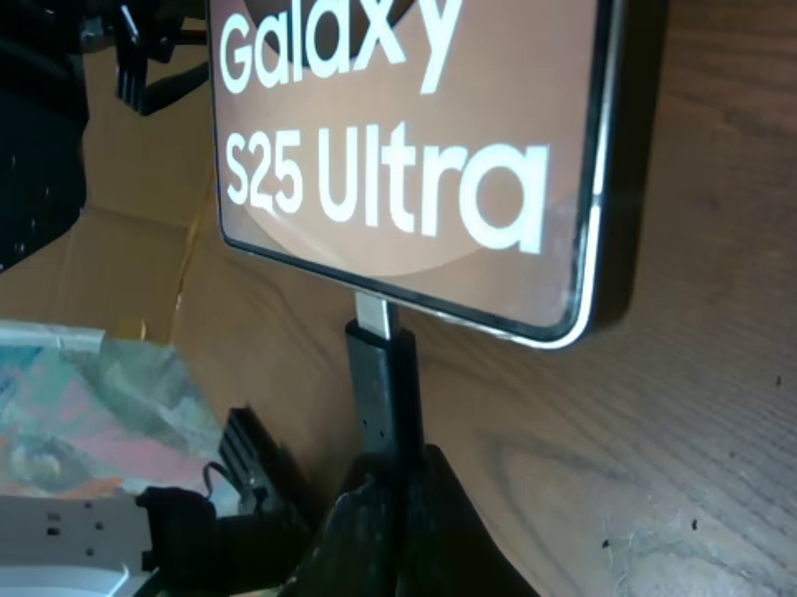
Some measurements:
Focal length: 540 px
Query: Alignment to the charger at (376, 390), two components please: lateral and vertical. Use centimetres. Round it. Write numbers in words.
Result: Left: zero centimetres and up: two centimetres
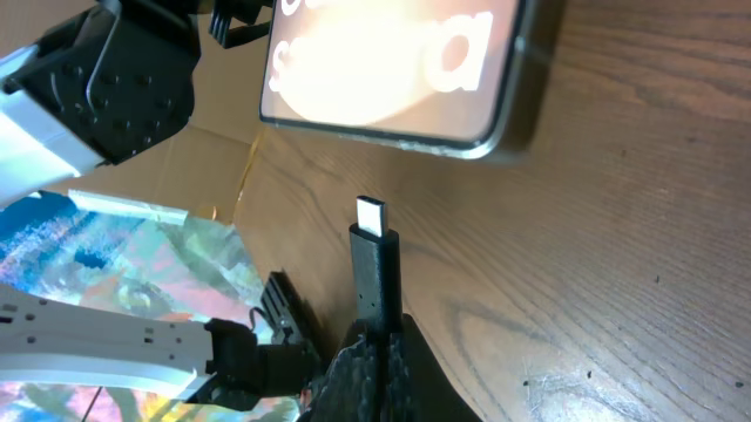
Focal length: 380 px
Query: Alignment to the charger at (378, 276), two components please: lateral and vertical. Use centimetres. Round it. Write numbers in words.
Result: Right: zero centimetres and up: two centimetres
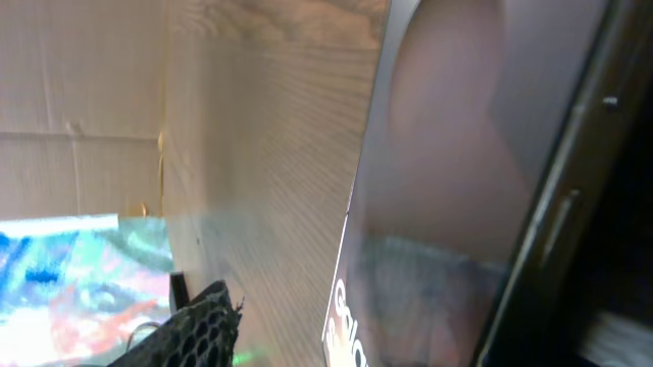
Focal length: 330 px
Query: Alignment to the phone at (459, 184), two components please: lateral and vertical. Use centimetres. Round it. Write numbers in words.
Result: Right: four centimetres and up: four centimetres
